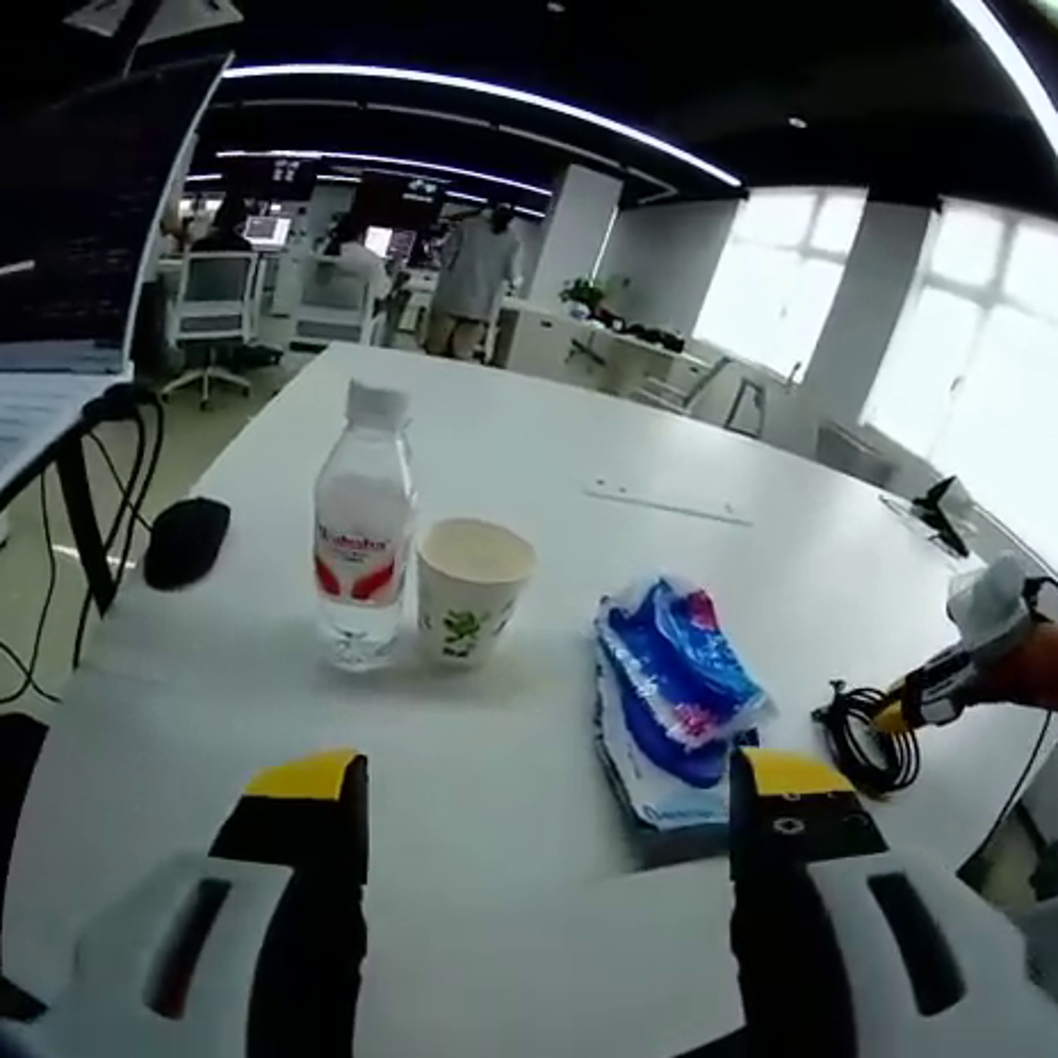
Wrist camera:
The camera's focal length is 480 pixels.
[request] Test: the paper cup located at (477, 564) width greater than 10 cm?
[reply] No
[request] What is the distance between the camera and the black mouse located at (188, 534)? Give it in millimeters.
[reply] Roughly 288 mm
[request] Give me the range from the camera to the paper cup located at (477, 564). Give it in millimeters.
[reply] Roughly 302 mm
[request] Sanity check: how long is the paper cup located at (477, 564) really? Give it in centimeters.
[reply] Roughly 9.6 cm
